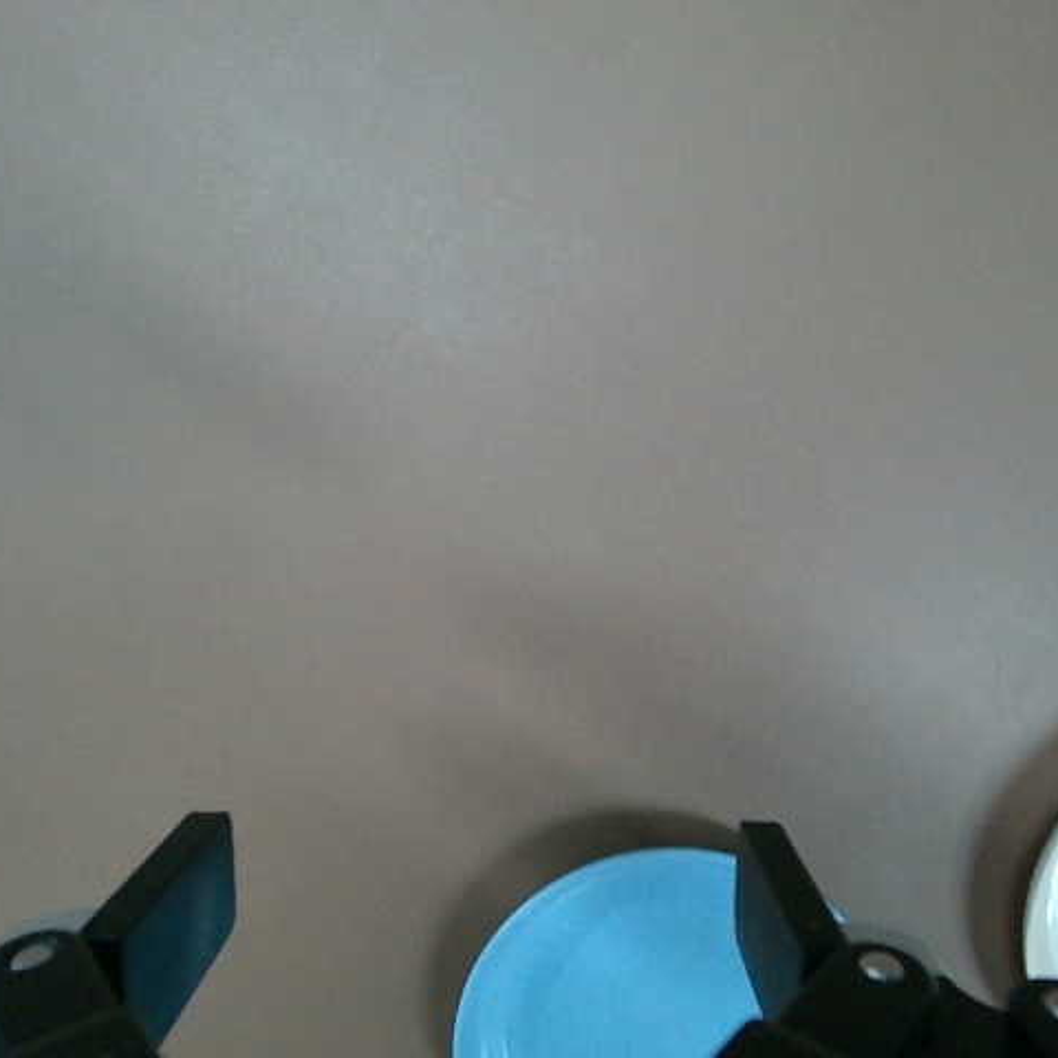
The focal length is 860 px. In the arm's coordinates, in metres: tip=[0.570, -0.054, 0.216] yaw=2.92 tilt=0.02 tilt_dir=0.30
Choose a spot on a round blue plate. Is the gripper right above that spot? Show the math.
Round blue plate: at (600, 970)
Where the gripper would land: (525, 629)
Gap right in the picture ≈ 0.033 m
Gap up in the picture ≈ -0.163 m
Picture right, in the arm's axes = (cos(yaw), sin(yaw)) = (cos(2.92), sin(2.92)) = (-0.976, 0.220)
Picture up, in the arm's axes = (-sin(yaw), cos(yaw)) = (-0.220, -0.976)
Move = gap right × picture right + gap up × picture up = 0.033 × (-0.976, 0.220) + (-0.163) × (-0.220, -0.976) = (0.004, 0.166) m
Target = tip + move = (0.570, -0.054) + (0.004, 0.166) = (0.574, 0.112) m
Length of the move = √(0.004² + 0.166²) = 0.166 m
Lined up (within 0.02 m)? 0.166 ≥ 0.02, so no
